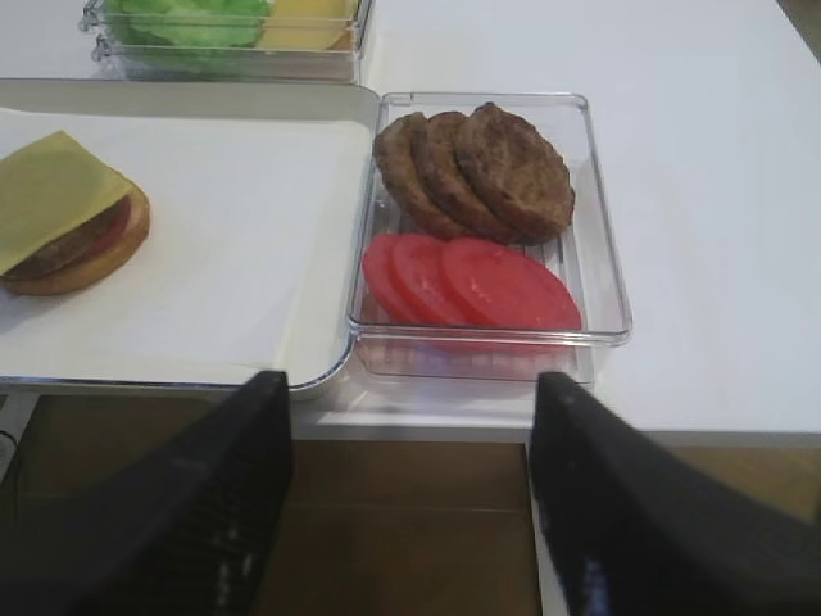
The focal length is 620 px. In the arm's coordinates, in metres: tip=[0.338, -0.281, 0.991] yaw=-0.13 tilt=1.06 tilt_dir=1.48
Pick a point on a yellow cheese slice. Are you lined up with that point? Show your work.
Yellow cheese slice: pixel (300, 25)
Going straight down, the gripper lands: below the picture
Offset right in the picture ≈ -0.093 m
Offset up in the picture ≈ 0.396 m
Picture right, in the arm's axes = (cos(yaw), sin(yaw)) = (cos(-0.13), sin(-0.13)) = (0.992, -0.130)
Picture up, in the arm's axes = (-sin(yaw), cos(yaw)) = (0.130, 0.992)
Move = offset right * picture right + offset up * picture up = -0.093 * (0.992, -0.130) + 0.396 * (0.130, 0.992) = (-0.041, 0.405) m
Target = tip + move = (0.338, -0.281) + (-0.041, 0.405) = (0.297, 0.124) m
Distance to move = sqrt((-0.041)^2 + 0.405^2) = 0.407 m
Lined up (within 0.02 m)? 0.407 >= 0.02, so no
